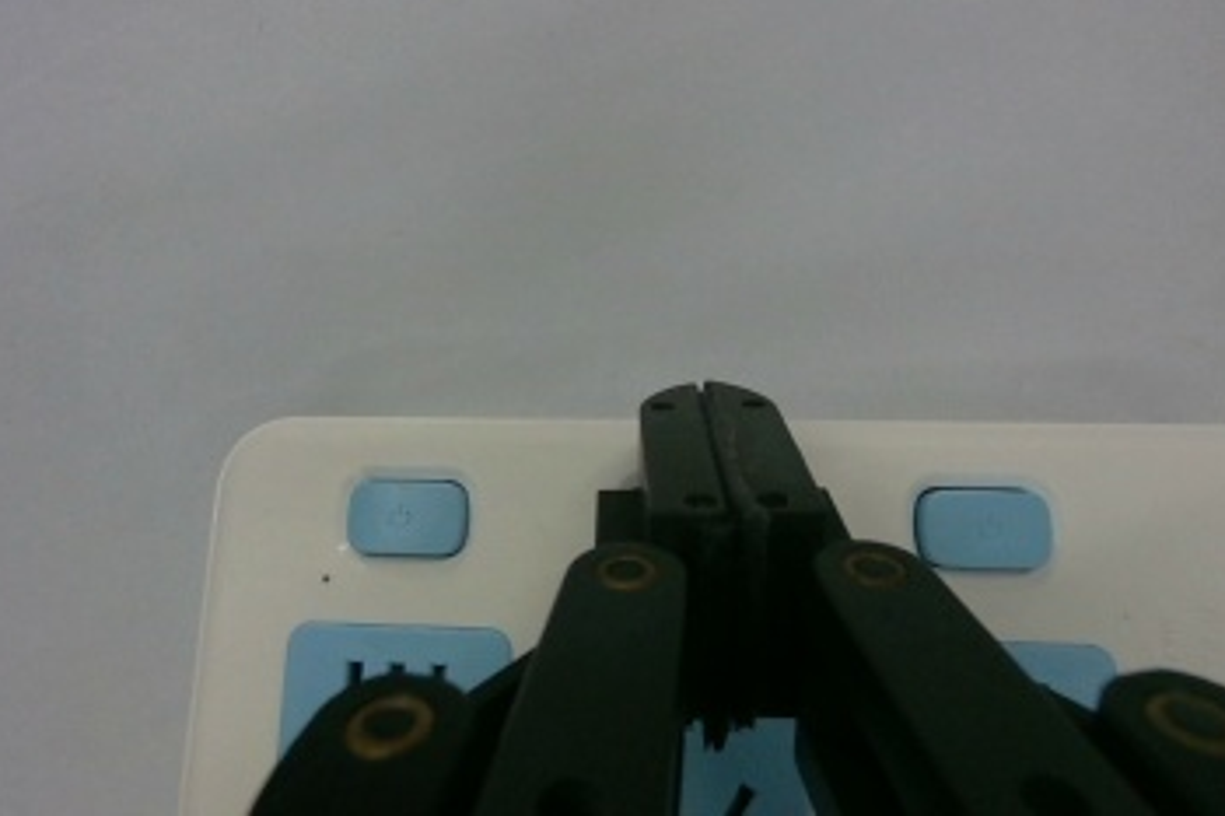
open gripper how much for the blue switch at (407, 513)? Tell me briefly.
Best guess: 1 cm.
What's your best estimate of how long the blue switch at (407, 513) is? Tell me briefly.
2 cm end to end.
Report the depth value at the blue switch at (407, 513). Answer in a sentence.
It's 11 cm away.
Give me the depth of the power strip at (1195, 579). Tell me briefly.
Roughly 11 cm.
